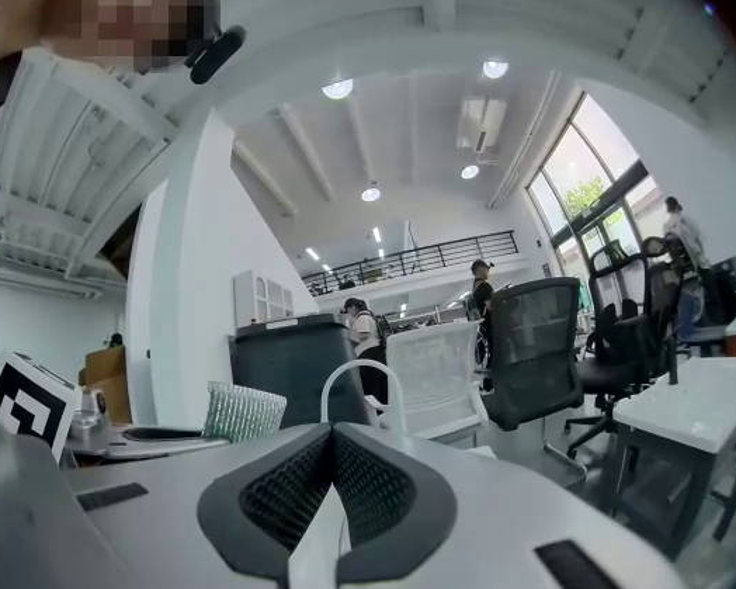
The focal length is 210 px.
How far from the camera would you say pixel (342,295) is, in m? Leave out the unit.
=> 6.033
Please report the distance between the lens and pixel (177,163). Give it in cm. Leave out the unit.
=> 72.6
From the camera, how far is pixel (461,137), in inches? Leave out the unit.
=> 172.7
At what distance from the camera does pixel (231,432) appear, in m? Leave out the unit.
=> 0.143
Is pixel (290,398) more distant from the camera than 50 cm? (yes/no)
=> Yes.
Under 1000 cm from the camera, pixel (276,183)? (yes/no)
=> Yes.
